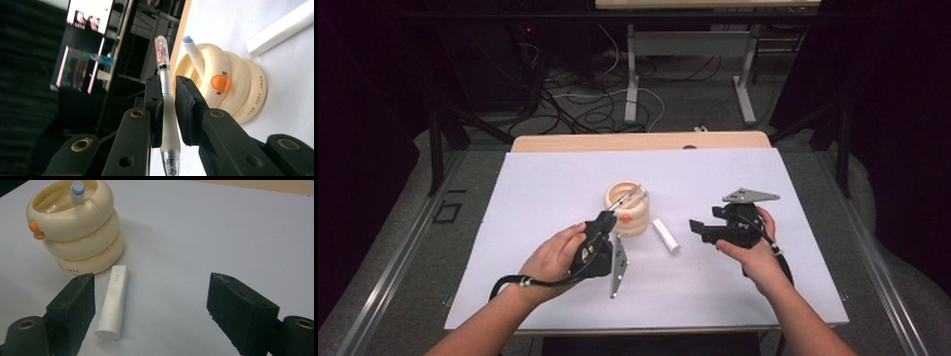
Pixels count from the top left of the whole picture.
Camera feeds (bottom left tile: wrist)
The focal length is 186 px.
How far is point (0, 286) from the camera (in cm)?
27.4
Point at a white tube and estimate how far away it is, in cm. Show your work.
Location: (114, 300)
Endpoints: (107, 339), (117, 264)
Span in the image = sqrt((117 - 107)^2 + (339 - 264)^2) = 76 px
Actual span: about 9.0 cm
Depth = focal length * actual span / span in the image = 186 * 9.0 / 76 = 22.0 cm
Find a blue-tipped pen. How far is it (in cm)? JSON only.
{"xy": [77, 191], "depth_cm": 16.9}
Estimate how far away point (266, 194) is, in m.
0.30
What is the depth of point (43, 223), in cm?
18.8
